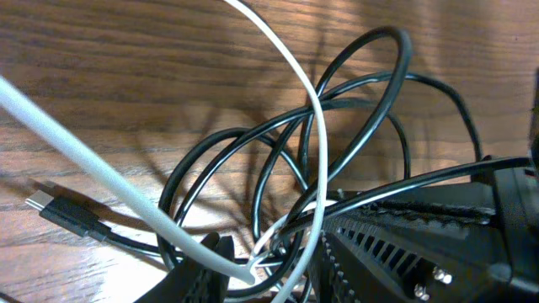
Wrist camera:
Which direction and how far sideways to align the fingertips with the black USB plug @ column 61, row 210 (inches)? Left by 3.3 in
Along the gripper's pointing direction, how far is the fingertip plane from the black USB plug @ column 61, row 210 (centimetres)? 1.7 cm
